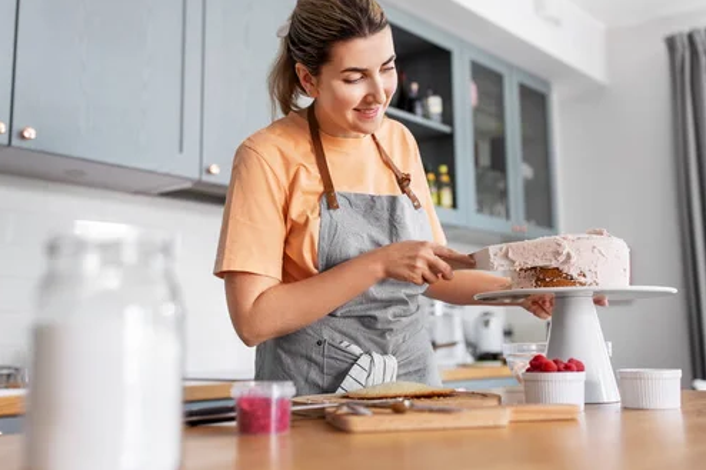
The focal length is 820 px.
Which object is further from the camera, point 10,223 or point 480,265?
point 10,223

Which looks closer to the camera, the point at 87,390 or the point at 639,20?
the point at 87,390

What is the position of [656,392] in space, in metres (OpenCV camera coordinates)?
(0.44, 0.23, 1.19)

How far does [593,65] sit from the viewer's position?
4.24m

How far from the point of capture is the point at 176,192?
2768 millimetres

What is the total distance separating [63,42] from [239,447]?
1662 mm

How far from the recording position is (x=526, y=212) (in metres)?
4.08

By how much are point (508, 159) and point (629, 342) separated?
1.14 meters

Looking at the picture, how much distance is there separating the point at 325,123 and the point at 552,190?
9.49 ft

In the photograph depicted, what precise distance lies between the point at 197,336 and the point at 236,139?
2.36 ft

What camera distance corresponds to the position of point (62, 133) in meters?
2.14

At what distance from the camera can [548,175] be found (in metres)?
4.27

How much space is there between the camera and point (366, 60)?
152 cm

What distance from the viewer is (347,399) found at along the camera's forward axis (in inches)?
44.5

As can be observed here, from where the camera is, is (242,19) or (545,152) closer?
(242,19)

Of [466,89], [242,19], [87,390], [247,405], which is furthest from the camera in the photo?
[466,89]

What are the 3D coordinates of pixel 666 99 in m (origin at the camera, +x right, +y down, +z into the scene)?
(1.60, -0.69, 4.14)

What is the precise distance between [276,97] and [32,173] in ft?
3.28

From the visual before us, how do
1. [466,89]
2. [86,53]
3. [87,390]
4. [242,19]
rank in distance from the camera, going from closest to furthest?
[87,390] → [86,53] → [242,19] → [466,89]

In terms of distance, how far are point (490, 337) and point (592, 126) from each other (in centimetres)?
143

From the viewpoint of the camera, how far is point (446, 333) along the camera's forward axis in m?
3.48

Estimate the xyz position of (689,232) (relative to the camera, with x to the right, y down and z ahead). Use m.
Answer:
(1.59, -0.01, 3.86)

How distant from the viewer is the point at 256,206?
4.63 feet
